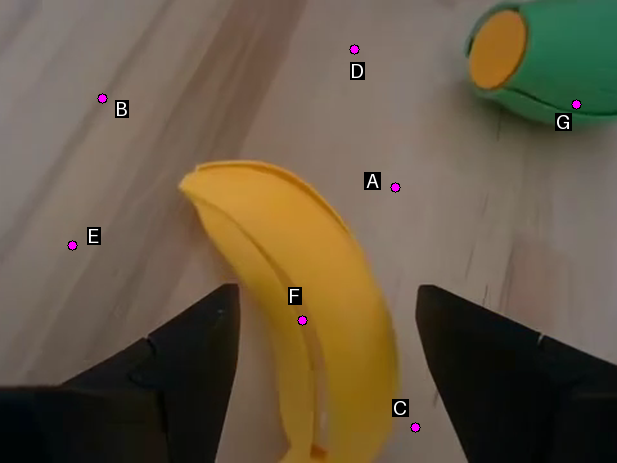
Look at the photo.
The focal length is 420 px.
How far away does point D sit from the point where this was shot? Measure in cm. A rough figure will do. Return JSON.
{"answer_cm": 18}
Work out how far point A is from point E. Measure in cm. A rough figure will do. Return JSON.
{"answer_cm": 11}
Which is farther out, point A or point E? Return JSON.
{"answer": "point A"}
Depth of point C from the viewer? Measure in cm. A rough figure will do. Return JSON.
{"answer_cm": 13}
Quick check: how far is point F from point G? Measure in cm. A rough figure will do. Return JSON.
{"answer_cm": 14}
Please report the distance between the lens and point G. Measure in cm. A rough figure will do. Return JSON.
{"answer_cm": 16}
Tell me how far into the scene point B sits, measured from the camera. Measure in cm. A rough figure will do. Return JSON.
{"answer_cm": 14}
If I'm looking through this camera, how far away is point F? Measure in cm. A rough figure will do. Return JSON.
{"answer_cm": 11}
